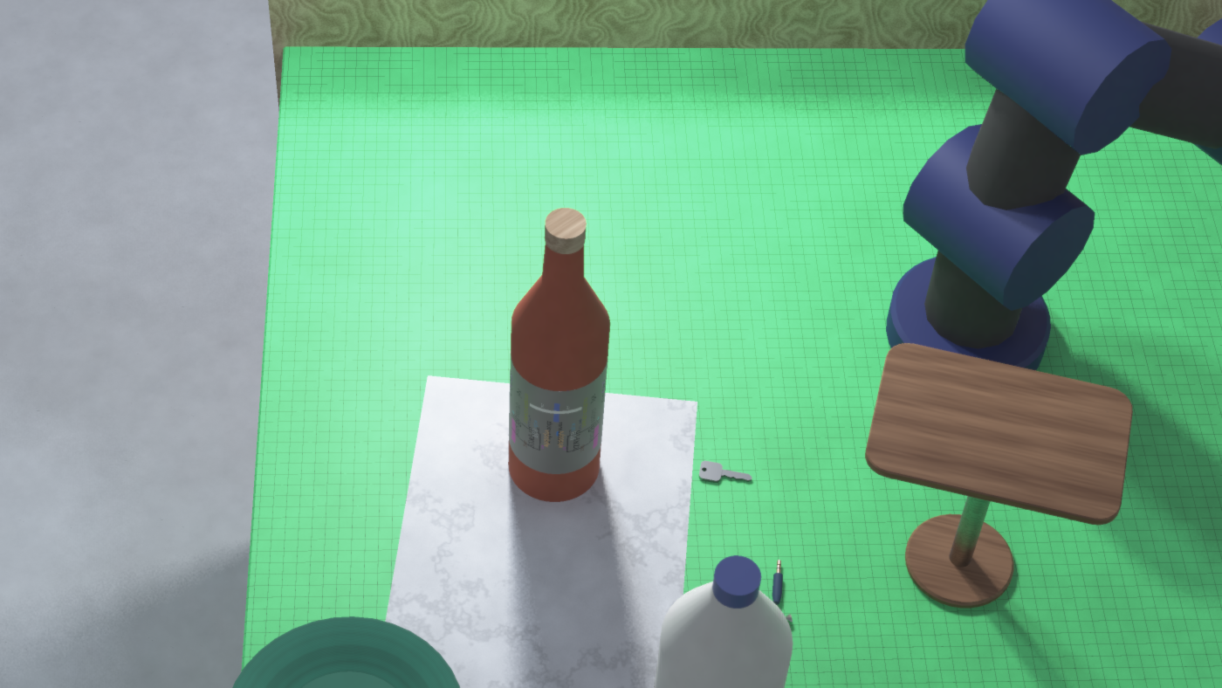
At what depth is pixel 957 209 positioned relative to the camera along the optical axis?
5.796 feet

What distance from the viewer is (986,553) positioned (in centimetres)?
177.6

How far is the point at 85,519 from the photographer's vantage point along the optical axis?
2761 millimetres

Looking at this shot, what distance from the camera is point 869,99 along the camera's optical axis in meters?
2.105

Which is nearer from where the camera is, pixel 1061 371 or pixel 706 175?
pixel 1061 371

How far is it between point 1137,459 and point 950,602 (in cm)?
23.1

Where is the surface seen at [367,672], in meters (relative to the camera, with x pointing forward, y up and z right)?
(1.684, -0.252, -0.187)

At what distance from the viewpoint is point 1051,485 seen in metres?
1.604

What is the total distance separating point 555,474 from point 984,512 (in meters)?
0.341

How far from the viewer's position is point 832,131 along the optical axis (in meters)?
2.076

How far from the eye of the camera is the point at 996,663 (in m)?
1.722

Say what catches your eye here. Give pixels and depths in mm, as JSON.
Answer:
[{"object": "plug", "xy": [777, 584], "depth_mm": 1748}]

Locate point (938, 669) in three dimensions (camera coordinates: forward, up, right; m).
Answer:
(1.716, -0.254, 0.257)

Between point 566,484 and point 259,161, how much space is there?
4.927ft

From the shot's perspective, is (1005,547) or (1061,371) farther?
(1061,371)

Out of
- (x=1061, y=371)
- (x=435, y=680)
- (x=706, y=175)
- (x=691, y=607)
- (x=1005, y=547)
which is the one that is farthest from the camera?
(x=706, y=175)

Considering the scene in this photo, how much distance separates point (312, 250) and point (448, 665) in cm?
45.4

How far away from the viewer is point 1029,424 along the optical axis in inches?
64.49
